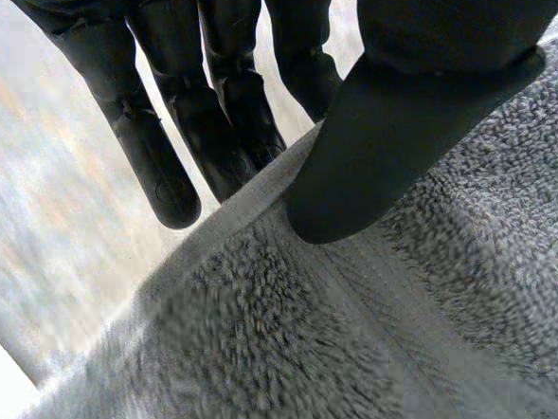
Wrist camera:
Straight-line distance, the surface at 123,288 to the surface at 111,163? -> approx. 8.1 inches
Check: the surface at 72,251 nearer than 10 inches to camera? -> no
So how far is the surface at 42,255 from the surface at 2,20? -> approx. 14.2 inches
